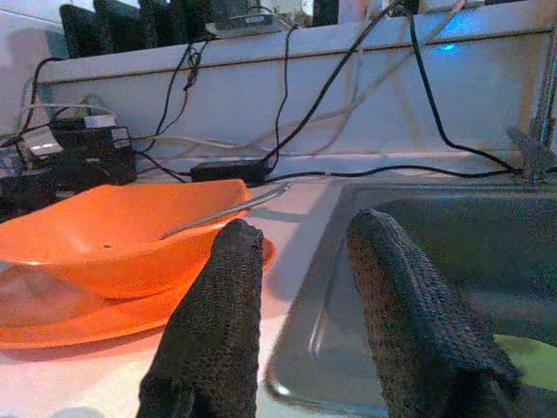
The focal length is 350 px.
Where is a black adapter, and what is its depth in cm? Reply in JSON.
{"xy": [252, 171], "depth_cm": 56.9}
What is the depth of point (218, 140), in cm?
61.8
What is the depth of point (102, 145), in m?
0.581
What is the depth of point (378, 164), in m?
0.562
